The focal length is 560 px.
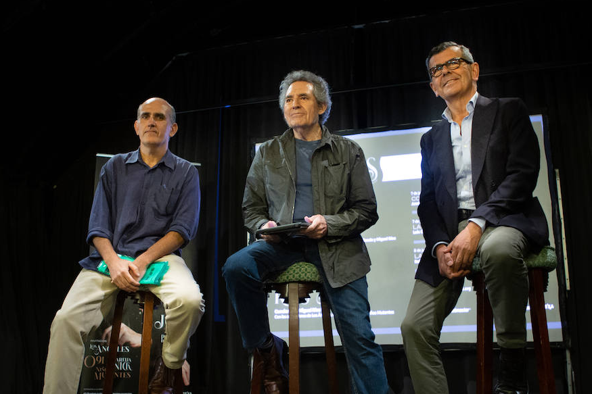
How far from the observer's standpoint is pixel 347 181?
258 centimetres

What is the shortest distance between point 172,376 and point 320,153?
4.10 ft

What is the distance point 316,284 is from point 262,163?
2.26 feet

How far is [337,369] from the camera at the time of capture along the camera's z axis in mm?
4549

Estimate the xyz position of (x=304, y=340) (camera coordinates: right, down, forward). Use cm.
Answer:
(6, 110, 427)

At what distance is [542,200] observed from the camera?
403 cm

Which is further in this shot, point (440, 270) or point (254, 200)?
point (254, 200)

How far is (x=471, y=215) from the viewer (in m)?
2.19

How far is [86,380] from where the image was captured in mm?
4352

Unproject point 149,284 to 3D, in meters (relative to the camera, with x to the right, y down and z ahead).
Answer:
(-0.67, 0.40, 2.58)

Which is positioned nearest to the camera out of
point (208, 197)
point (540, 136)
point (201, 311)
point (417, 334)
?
point (417, 334)

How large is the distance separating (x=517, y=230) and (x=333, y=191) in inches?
33.7

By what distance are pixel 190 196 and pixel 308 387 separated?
229 centimetres

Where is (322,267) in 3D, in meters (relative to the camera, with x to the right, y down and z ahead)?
(0.11, 0.30, 2.39)

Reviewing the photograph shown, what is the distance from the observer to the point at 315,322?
431 centimetres

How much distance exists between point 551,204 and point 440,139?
6.03 feet

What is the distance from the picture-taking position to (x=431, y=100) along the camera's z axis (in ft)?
15.8

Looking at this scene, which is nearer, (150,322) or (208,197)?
(150,322)

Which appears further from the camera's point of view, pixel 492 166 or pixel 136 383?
pixel 136 383

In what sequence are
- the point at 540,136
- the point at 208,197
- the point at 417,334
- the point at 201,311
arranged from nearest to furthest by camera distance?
1. the point at 417,334
2. the point at 201,311
3. the point at 540,136
4. the point at 208,197

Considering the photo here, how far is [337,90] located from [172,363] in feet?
9.69

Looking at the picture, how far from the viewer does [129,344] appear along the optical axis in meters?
4.29

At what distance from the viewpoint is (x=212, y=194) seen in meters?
5.09
